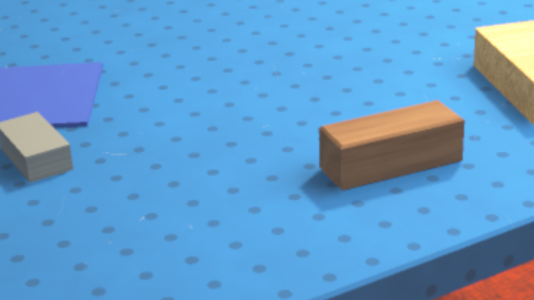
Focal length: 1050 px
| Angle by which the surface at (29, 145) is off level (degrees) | 0 |
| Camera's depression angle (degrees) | 28 |
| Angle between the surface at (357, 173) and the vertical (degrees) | 0 |
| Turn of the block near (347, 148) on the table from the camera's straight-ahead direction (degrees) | 69 |
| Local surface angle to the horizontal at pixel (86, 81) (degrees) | 0 |
